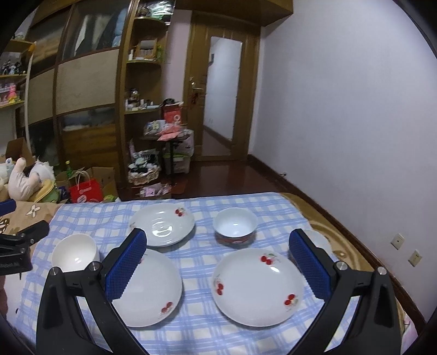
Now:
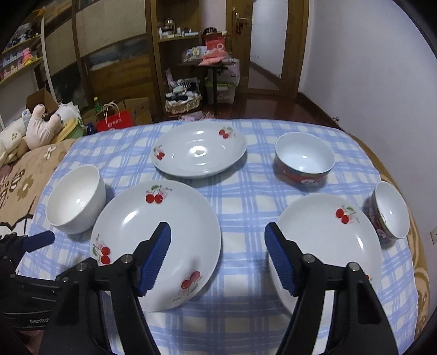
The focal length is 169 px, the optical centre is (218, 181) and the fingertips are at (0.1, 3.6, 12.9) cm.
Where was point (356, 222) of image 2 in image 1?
[278, 262]
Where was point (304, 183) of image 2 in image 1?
[235, 243]
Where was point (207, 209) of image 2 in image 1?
[171, 265]
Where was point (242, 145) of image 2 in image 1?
[192, 221]
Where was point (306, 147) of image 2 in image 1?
[237, 217]
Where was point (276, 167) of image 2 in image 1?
[216, 235]
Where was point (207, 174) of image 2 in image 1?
[169, 244]
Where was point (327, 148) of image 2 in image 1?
[252, 216]
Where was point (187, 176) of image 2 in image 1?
[155, 246]
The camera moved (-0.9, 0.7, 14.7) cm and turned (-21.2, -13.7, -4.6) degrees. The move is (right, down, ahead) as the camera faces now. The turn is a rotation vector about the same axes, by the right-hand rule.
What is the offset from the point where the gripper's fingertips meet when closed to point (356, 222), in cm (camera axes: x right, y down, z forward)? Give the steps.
Match in image 1: (278, 262)
Lens distortion: too large to triangulate
Estimated depth ≈ 19.1 cm
Right of the camera ≈ 21.6 cm
Down from the camera ≈ 6.5 cm
From the fingertips = (right, down, depth) − fingertips = (21.6, 6.5, 19.1) − (0.1, 3.6, 12.9) = (21.5, 2.9, 6.2) cm
If I closed now, would that point be between the fingertips? no
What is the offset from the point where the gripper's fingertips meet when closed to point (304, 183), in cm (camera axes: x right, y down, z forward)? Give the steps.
Match in image 1: (235, 243)
Lens distortion: too large to triangulate
Estimated depth ≈ 24.7 cm
Right of the camera ≈ 13.9 cm
Down from the camera ≈ 0.3 cm
From the fingertips = (right, down, depth) − fingertips = (13.9, 0.3, 24.7) − (0.1, 3.6, 12.9) = (13.8, -3.3, 11.8) cm
If I closed now, would that point be between the fingertips? no
